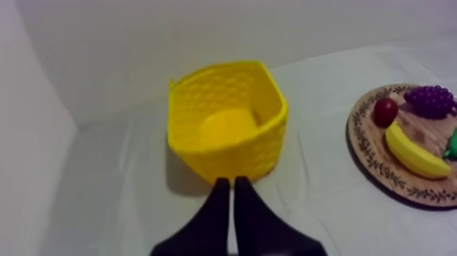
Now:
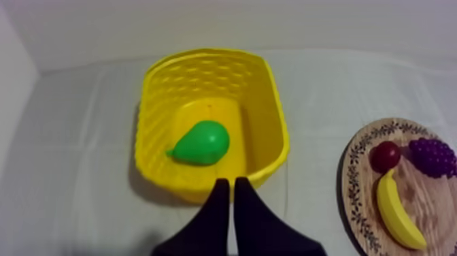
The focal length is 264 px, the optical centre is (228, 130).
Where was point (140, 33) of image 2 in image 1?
[159, 76]
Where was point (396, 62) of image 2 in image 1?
[380, 48]
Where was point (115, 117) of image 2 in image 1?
[150, 142]
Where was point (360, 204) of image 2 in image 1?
[373, 153]
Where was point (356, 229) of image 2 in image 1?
[376, 173]
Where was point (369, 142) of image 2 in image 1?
[368, 107]
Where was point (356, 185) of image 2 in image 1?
[365, 140]
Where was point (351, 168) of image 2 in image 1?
[356, 129]
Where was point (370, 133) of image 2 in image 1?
[367, 101]
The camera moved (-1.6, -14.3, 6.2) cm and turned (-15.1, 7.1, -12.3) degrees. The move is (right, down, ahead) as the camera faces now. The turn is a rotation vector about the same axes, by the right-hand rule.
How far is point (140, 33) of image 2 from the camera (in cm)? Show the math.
Match in image 1: (159, 76)
Lens distortion: too large to triangulate
Depth by eye ~ 52.7 cm
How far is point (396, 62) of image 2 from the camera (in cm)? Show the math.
Match in image 1: (380, 48)
Lens distortion: too large to triangulate
Depth by eye ~ 59.4 cm
